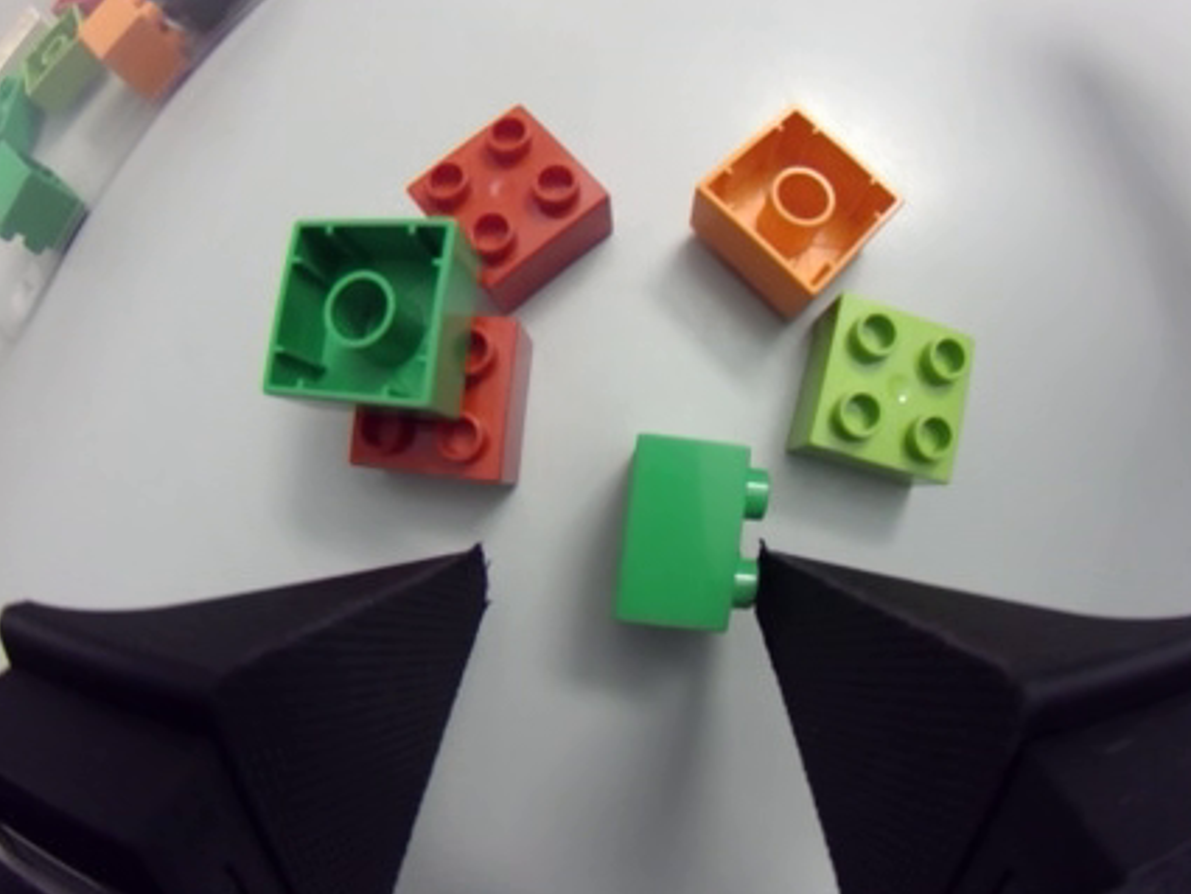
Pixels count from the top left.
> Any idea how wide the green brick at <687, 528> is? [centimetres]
2.0 cm
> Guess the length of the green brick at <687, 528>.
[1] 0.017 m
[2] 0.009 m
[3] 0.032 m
[3] 0.032 m
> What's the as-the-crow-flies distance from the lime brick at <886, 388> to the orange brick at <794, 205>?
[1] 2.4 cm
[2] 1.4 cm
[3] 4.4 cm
[3] 4.4 cm
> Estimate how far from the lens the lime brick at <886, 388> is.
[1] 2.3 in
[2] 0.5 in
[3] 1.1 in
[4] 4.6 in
[4] 4.6 in
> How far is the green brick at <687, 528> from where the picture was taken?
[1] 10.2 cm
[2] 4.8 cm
[1] 10.2 cm
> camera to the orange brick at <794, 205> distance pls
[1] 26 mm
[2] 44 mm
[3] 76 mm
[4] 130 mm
[4] 130 mm
